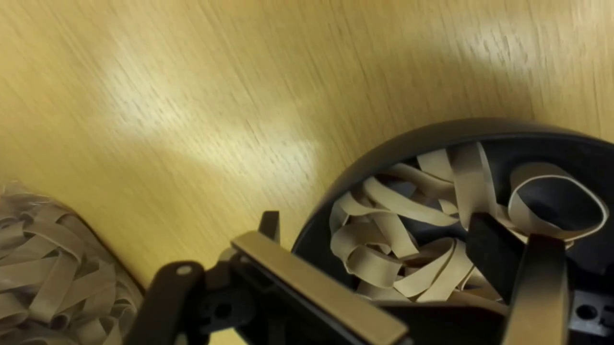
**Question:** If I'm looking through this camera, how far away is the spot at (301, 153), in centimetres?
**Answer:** 20.0 cm

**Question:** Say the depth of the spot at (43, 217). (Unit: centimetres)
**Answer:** 22.7 cm

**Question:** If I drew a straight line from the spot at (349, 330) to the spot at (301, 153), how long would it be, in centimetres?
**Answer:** 13.4 cm

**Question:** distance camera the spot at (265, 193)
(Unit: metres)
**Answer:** 0.216 m

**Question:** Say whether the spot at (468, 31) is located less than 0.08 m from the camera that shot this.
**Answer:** no

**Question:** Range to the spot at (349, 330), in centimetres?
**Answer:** 7.4 cm

